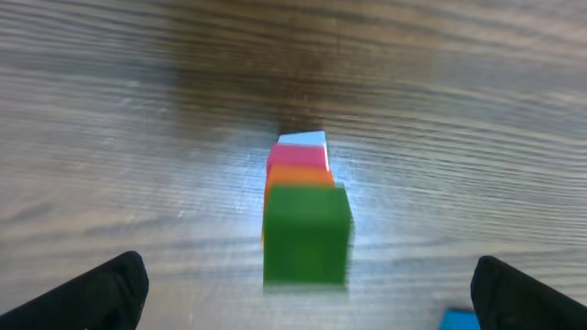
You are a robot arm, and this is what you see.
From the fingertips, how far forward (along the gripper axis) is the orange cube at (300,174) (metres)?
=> I'd say 0.039 metres.
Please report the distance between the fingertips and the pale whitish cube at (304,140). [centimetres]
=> Around 9.1 centimetres to the pale whitish cube at (304,140).
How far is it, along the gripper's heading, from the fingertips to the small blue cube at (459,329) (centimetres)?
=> Estimated 7.1 centimetres.
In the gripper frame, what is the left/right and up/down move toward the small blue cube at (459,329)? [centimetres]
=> The sideways and vertical offset from the gripper's axis to the small blue cube at (459,329) is 9.8 centimetres right and 12.2 centimetres down.
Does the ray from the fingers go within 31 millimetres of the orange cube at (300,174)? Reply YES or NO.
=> YES
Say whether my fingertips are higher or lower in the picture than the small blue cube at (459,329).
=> The fingertips are higher in the picture.
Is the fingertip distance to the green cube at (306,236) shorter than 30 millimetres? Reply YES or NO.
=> YES
